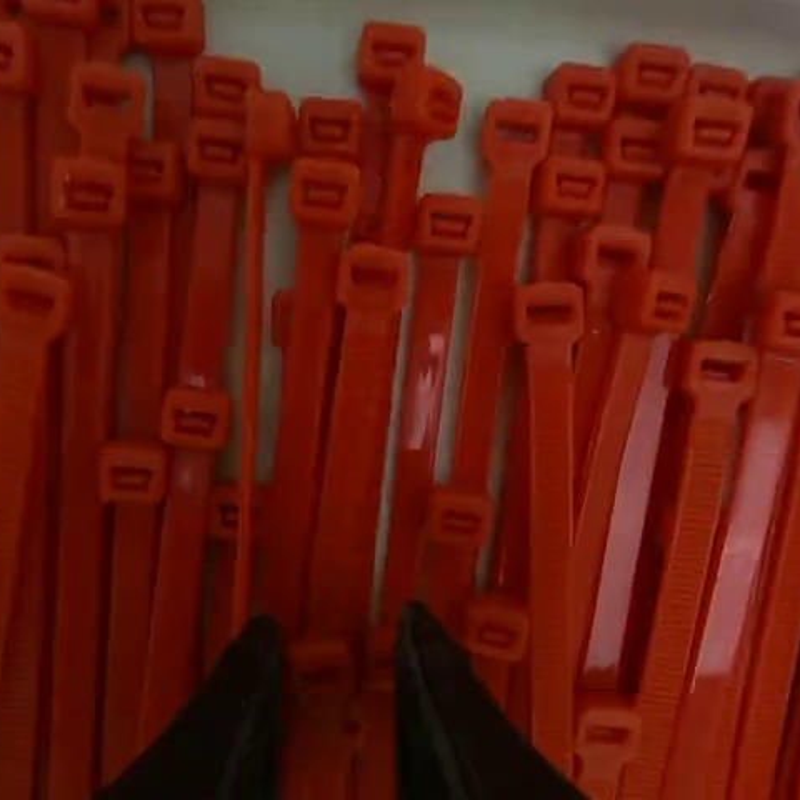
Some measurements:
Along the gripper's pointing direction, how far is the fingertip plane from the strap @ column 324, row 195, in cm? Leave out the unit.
2.6
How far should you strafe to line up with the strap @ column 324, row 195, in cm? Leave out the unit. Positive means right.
-0.2
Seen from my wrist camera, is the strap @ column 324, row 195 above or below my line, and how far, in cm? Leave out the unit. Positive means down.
-5.9
